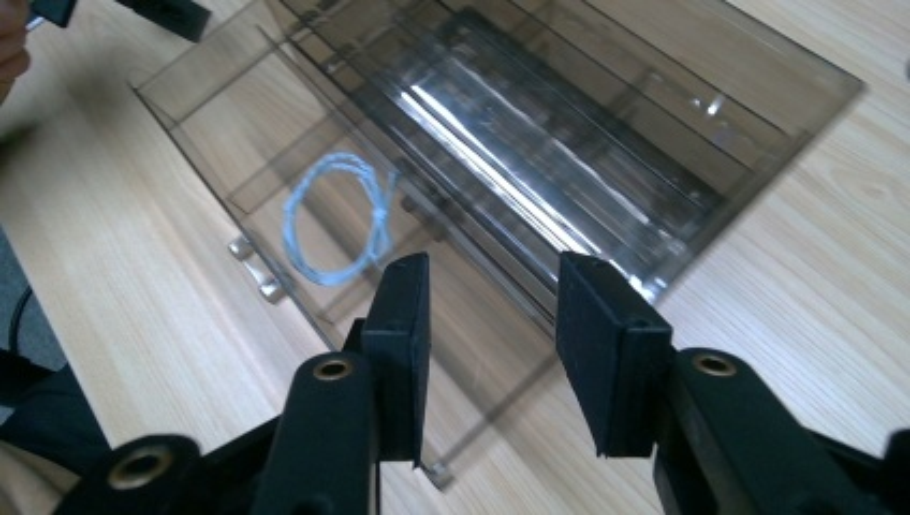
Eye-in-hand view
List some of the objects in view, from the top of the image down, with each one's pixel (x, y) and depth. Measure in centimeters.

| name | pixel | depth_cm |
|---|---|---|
| black plastic part | [395, 329] | 8.7 |
| black plastic part | [323, 453] | 6.4 |
| black plastic part | [752, 455] | 6.3 |

